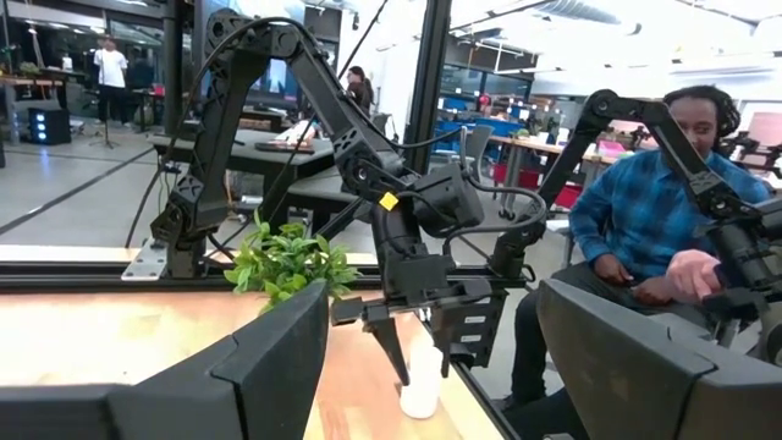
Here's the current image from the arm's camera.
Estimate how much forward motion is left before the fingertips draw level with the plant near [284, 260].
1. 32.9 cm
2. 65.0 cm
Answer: 1.
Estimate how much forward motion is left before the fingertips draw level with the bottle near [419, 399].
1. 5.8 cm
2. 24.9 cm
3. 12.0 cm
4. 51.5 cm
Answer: 2.
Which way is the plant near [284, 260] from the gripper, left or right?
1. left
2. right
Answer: 1.
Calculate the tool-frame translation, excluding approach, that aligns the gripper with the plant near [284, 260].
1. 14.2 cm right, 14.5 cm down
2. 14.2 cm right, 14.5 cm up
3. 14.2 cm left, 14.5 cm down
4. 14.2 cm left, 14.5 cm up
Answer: 3.
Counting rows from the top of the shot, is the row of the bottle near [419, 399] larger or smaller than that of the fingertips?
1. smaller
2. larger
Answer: 2.
